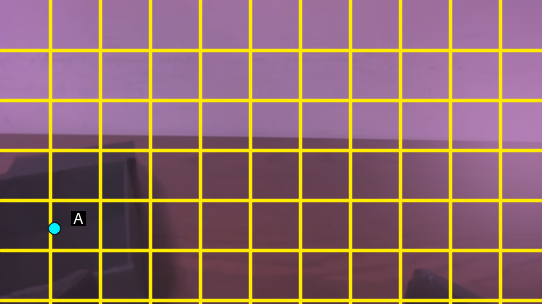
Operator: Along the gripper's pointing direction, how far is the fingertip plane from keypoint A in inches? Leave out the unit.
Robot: 9.7
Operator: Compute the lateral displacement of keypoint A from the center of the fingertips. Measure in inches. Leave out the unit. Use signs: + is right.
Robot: -9.1
